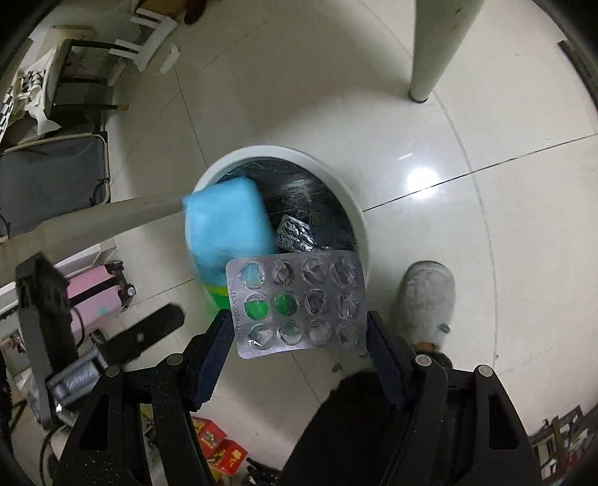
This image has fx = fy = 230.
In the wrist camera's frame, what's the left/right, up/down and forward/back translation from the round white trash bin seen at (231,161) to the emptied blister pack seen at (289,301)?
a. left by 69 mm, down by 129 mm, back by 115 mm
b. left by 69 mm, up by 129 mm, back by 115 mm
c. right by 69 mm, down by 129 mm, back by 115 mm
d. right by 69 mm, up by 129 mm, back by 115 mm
c
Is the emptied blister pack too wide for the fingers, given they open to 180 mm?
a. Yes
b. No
b
